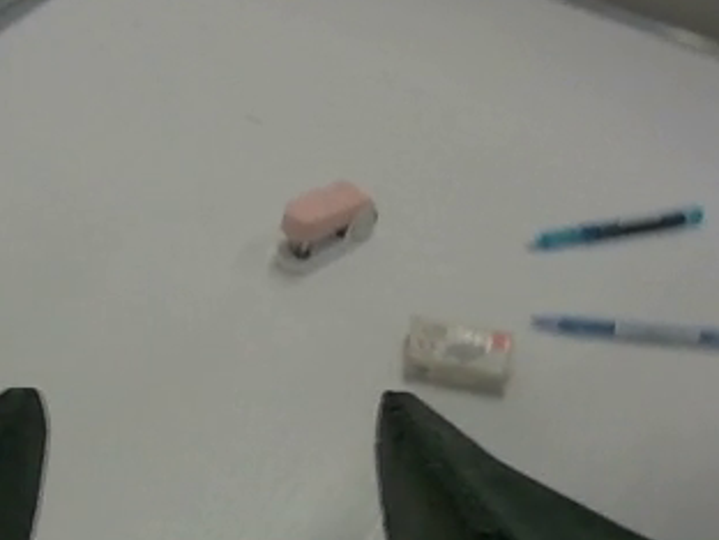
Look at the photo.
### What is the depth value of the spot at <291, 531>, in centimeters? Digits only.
42.2

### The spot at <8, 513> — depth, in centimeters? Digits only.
12.0

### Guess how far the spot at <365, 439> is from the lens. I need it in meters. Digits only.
0.461

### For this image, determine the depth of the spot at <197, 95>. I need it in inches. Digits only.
24.8

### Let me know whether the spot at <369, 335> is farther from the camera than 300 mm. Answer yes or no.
Yes.

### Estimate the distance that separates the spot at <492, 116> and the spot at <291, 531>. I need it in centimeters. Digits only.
34.6

